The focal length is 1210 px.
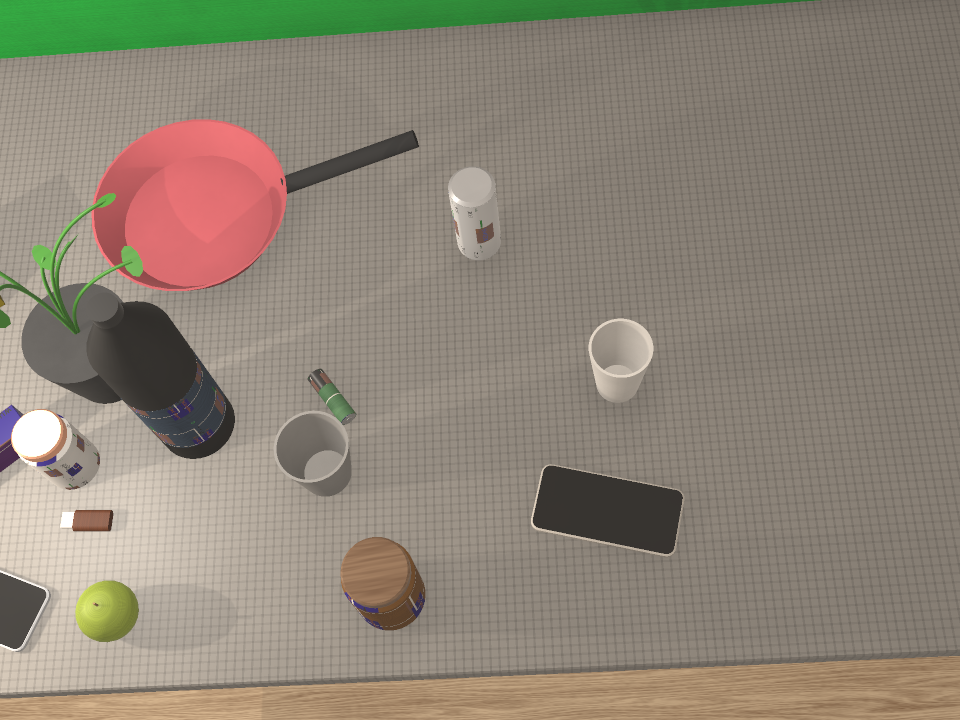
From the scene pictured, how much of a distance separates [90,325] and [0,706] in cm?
113.9

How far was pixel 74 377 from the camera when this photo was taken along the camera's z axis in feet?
4.297

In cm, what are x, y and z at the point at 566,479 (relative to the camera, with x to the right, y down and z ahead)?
(9.5, 13.2, 133.3)

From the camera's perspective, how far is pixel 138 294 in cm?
146.9

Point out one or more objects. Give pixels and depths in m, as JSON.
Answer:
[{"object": "pan", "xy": [205, 200], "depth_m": 1.511}, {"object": "phone", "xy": [608, 510], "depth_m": 1.316}]

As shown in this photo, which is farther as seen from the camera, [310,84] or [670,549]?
[310,84]

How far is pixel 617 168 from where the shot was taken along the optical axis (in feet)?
4.899

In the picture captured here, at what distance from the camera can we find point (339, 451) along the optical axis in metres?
1.361

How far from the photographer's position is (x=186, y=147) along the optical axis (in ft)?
5.016

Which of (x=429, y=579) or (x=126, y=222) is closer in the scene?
(x=429, y=579)

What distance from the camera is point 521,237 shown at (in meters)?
1.464

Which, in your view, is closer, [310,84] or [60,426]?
[60,426]

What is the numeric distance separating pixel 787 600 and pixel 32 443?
0.816 meters

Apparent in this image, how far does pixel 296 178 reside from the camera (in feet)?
4.803

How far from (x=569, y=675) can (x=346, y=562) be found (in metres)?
1.023

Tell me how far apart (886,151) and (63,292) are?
38.92 inches

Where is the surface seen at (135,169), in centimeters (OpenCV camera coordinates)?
(-43.2, -23.9, 151.4)

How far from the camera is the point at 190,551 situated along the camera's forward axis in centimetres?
133.8
